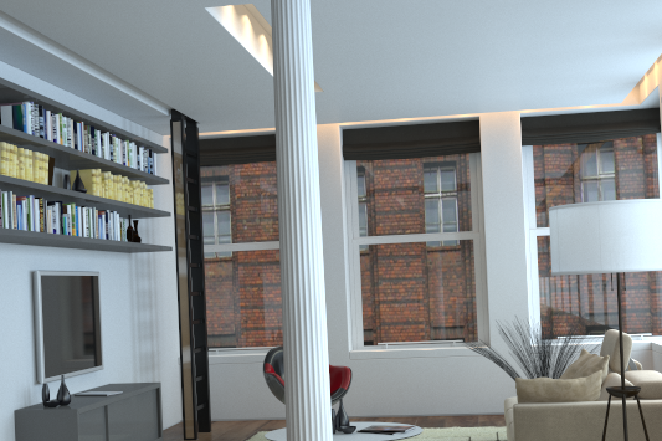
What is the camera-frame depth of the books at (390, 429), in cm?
707.4
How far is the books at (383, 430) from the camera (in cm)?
705.6
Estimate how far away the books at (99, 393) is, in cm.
847.5
